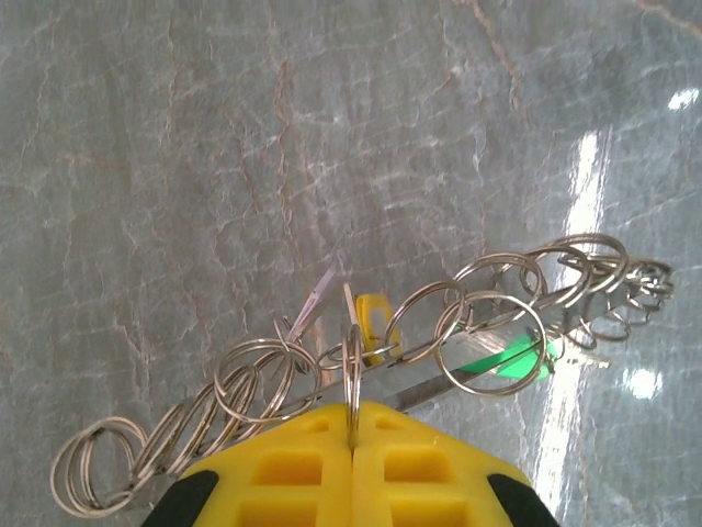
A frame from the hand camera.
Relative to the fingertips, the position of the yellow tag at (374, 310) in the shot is higher.
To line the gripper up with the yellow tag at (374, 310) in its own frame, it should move 0.010 m right and 0.028 m down.
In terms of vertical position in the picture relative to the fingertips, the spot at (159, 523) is further down.
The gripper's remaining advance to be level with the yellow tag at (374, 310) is 0.091 m.
